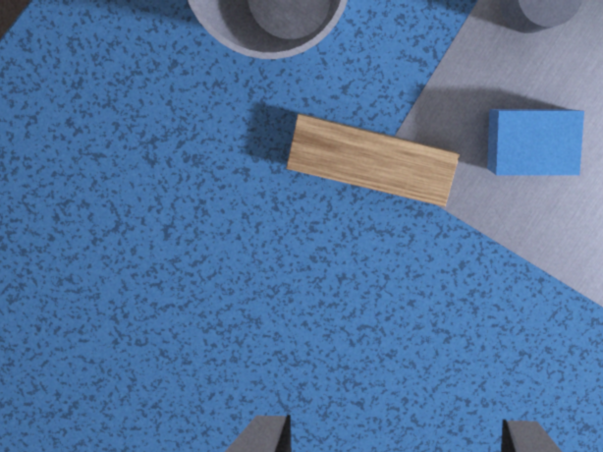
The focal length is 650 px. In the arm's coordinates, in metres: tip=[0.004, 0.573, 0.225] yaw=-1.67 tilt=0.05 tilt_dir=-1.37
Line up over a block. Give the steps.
Block: at (372, 159)
Spot straight below the gripper: (377, 201)
Error right in the image ≈ -0.004 m
Error up in the image ≈ 0.029 m
Image right, in the arm's axes = (cos(yaw), sin(yaw)) = (cos(-1.67), sin(-1.67)) = (-0.099, -0.995)
Image up, in the arm's axes = (-sin(yaw), cos(yaw)) = (0.995, -0.099)
Move = error right * image right + error up * image up = -0.004 * (-0.099, -0.995) + 0.029 * (0.995, -0.099) = (0.029, 0.001) m
Goal = tip + move = (0.004, 0.573) + (0.029, 0.001) = (0.033, 0.574) m
Distance to move = sqrt(0.029^2 + 0.001^2) = 0.029 m
Lined up to begin with (within 0.02 m)? 0.029 >= 0.02, so no
